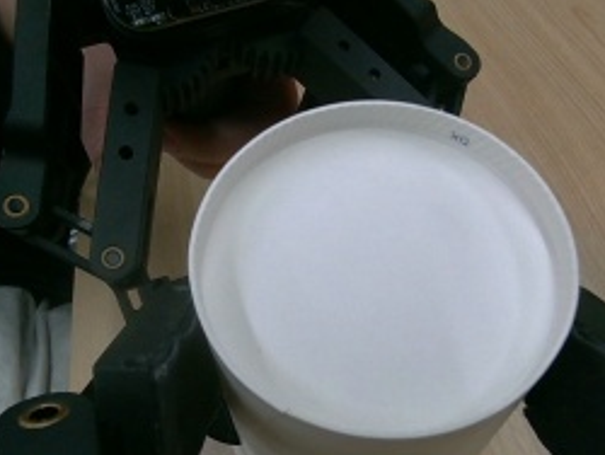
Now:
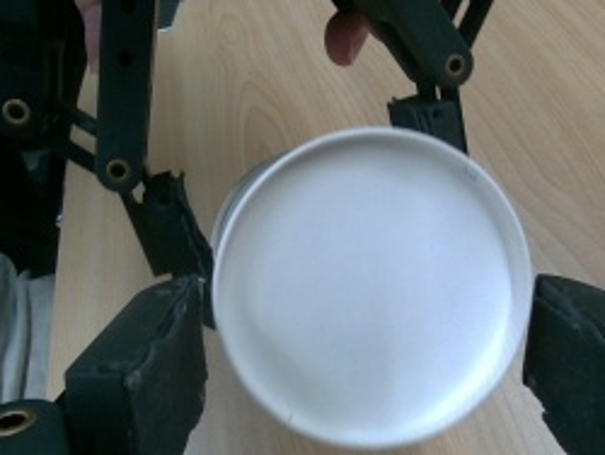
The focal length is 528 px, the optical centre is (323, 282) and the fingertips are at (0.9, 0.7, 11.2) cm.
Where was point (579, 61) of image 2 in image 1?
[565, 86]
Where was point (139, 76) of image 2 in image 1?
[139, 171]
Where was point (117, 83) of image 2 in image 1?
[117, 176]
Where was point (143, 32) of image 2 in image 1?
[146, 132]
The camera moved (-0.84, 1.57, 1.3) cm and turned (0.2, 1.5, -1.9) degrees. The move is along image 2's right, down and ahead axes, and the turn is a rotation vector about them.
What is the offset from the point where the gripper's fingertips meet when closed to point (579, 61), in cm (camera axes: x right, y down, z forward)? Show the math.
In image 1: (565, 86)
Lens distortion: small
Without the rotation = (565, 86) rotated by (-0.2, -1.5, 1.9) degrees = (554, 98)
Parallax in y = 98 - 61 = 37 px
Pixels from centre = 98 - 282 = -184 px
Depth = (focal length * move down - pixels from centre * move ahead) / parallax = (528 * 1.57 - (-184) * 1.3) / 37 = (828.96 - (-239.2)) / 37 = 1068.16 / 37 = 28.9 cm
Right of the camera ≈ 14.2 cm
Down from the camera ≈ -12.2 cm
Offset = (right, down, depth) - fingertips = (14.2, -12.2, 28.9) - (0.9, 0.7, 11.2) = (13.3, -12.9, 17.7) cm
Between the fingers? no
